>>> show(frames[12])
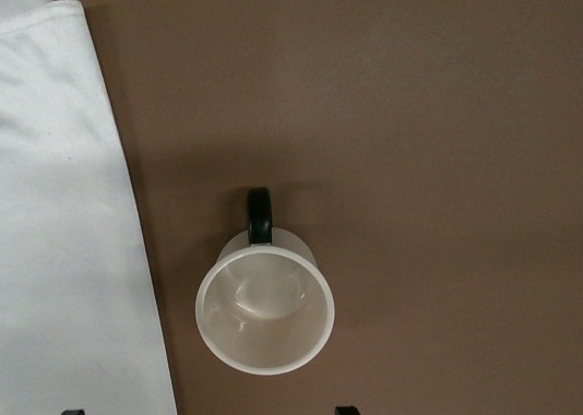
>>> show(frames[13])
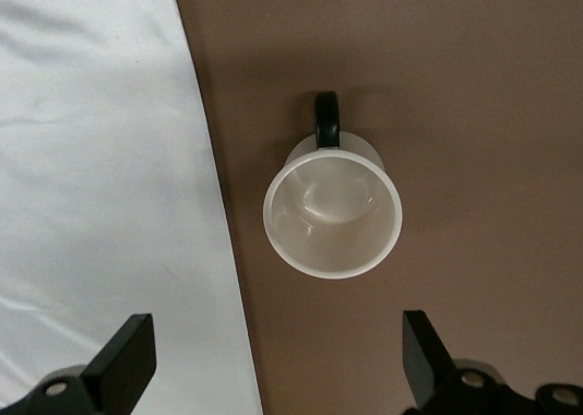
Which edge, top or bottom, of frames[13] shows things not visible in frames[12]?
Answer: bottom
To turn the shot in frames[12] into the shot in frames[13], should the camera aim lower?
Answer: yes
